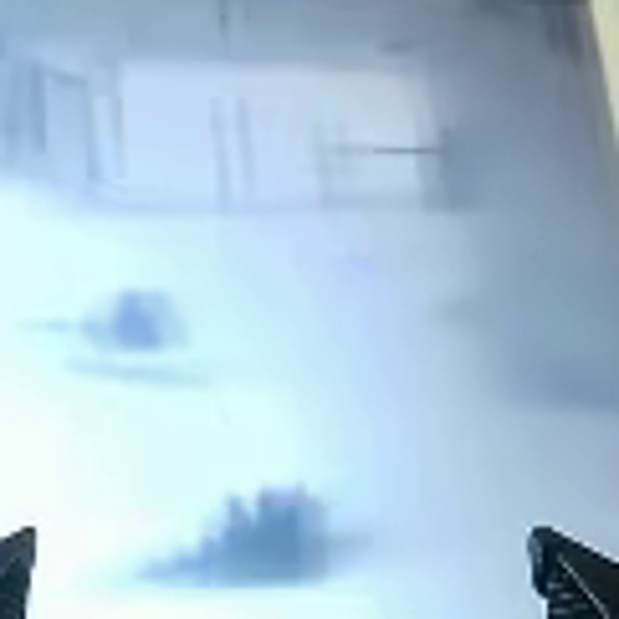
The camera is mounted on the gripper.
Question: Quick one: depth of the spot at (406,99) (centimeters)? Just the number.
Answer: 45

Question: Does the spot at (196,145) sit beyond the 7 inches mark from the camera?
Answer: Yes

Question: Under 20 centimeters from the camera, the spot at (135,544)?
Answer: No

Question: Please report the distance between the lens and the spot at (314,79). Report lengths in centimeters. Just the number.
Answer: 44

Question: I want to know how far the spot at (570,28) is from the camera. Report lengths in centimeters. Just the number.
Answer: 50

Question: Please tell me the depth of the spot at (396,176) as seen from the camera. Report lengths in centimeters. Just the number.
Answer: 44

